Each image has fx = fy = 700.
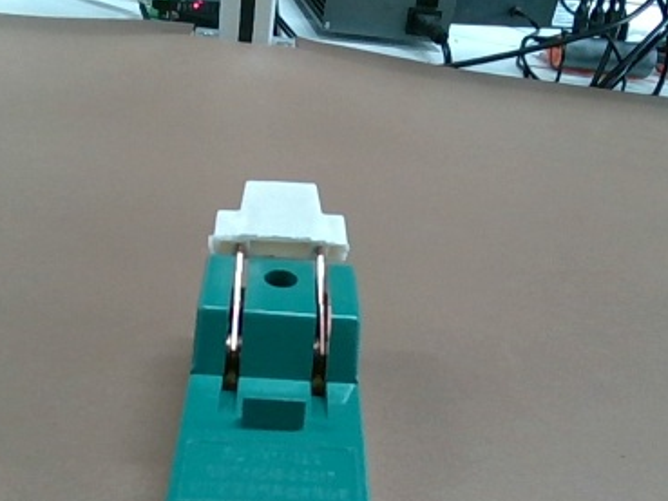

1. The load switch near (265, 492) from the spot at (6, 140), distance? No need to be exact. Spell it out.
Twenty-seven centimetres.
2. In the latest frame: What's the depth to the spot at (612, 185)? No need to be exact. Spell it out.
Forty-one centimetres.
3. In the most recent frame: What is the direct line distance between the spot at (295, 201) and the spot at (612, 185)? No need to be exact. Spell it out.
Twenty-seven centimetres.
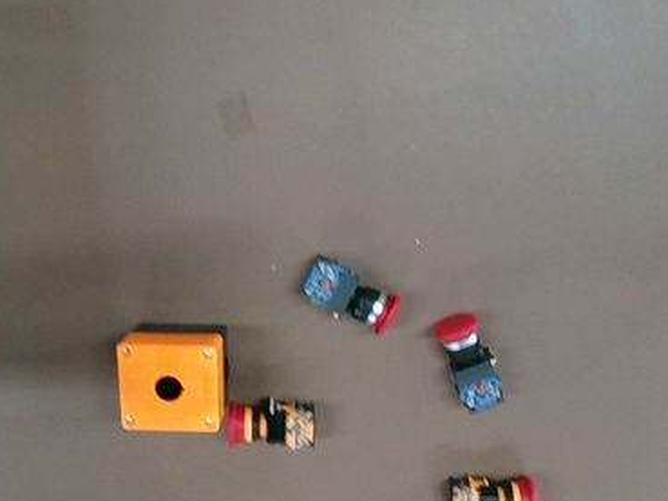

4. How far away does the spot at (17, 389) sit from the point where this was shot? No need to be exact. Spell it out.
Sixty centimetres.
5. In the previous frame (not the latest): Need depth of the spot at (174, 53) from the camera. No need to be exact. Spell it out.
Fifty-one centimetres.
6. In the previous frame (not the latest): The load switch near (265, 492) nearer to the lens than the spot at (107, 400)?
Yes.
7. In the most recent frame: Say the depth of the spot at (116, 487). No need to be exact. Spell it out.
Sixty-two centimetres.
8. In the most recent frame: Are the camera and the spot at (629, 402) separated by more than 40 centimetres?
Yes.
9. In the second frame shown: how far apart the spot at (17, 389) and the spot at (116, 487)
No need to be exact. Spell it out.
Thirteen centimetres.
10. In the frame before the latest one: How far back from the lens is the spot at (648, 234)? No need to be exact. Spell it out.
Thirty-six centimetres.
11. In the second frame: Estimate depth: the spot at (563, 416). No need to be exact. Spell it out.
Sixty-one centimetres.
